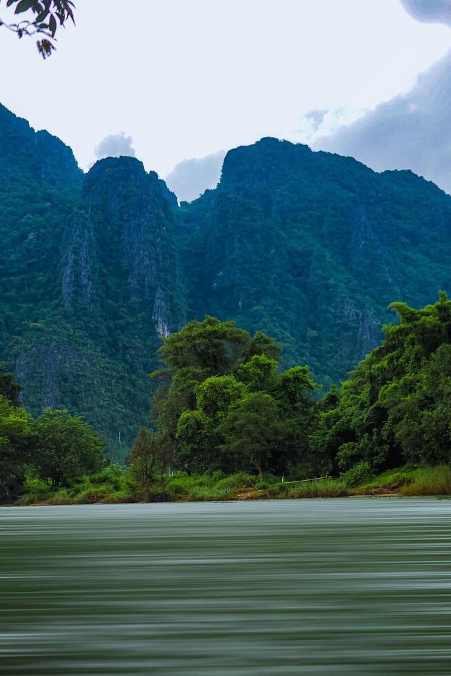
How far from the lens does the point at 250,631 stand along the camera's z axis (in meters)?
2.80

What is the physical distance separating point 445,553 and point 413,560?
2.10 feet

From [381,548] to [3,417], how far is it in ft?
176

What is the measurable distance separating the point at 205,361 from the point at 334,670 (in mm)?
59498

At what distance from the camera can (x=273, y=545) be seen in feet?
23.5

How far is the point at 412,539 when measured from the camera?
7.61m

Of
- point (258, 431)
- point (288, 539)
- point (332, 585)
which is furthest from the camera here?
point (258, 431)

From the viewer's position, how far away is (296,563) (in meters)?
5.29

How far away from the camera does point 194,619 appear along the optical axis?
3.09 metres

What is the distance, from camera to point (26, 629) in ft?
9.59

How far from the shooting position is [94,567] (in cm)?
536

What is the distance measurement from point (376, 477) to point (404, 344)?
679cm

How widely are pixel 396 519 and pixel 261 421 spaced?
3702cm

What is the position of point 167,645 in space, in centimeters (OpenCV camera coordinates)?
(-18, 95, 258)

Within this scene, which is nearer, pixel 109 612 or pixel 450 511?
pixel 109 612

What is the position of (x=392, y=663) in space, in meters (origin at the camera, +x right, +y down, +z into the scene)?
(0.46, 0.90, 2.29)

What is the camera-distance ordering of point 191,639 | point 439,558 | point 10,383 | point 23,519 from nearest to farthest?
point 191,639
point 439,558
point 23,519
point 10,383

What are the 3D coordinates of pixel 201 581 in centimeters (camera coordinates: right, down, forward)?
(-13, 128, 438)

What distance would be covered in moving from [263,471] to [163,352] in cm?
1627

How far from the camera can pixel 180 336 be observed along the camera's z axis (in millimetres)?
61469

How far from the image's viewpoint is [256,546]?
277 inches

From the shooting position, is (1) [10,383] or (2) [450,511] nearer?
(2) [450,511]

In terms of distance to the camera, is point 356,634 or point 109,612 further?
point 109,612
